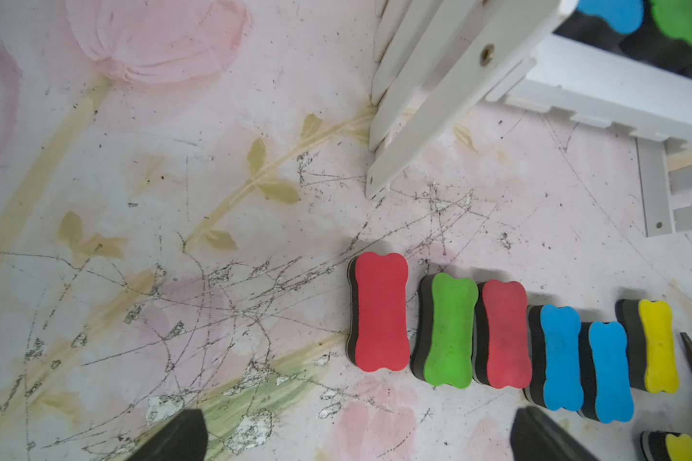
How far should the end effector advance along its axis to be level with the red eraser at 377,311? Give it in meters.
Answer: Roughly 0.107m ahead of the tips.
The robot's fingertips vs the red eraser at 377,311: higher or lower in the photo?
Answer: In the photo, the robot's fingertips appear lower than the red eraser at 377,311.
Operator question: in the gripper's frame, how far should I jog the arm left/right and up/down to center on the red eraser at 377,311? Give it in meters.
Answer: Move the gripper 0.012m right and 0.044m down.
